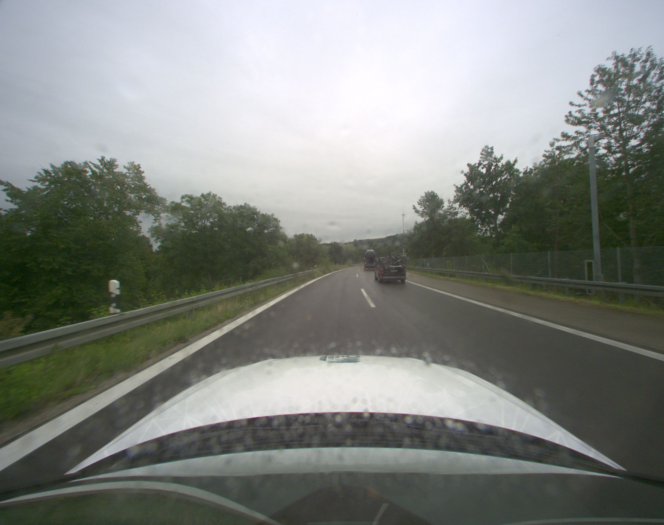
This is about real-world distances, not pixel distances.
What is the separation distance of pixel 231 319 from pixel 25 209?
55.4ft

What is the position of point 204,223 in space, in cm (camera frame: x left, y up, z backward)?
(1711, 484, -3225)

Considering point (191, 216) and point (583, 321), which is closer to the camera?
point (583, 321)

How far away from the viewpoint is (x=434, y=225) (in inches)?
1406

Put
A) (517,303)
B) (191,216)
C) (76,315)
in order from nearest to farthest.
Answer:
(517,303), (76,315), (191,216)

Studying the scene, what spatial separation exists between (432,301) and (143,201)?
2149cm

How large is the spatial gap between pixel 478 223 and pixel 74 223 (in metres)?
31.1

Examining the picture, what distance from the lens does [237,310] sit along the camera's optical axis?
291 inches

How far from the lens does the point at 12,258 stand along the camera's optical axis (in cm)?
1284

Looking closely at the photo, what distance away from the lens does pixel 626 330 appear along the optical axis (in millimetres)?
5234

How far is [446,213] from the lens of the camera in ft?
117

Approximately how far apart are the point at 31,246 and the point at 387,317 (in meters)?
19.5

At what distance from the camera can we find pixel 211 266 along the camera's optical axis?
108ft

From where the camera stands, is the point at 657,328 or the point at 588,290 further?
the point at 588,290

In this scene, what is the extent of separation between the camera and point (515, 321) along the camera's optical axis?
20.2 ft

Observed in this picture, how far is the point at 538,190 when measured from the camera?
1972 centimetres

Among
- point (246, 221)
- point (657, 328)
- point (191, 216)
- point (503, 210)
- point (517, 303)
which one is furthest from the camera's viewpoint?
point (246, 221)

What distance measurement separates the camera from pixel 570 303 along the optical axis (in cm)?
857

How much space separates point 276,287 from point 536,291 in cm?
1261

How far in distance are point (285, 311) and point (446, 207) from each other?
109ft

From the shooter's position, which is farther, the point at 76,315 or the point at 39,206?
the point at 76,315

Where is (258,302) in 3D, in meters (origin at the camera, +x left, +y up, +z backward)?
(2.96, -1.55, -9.35)

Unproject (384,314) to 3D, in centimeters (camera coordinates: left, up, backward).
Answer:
(-135, -151, -704)
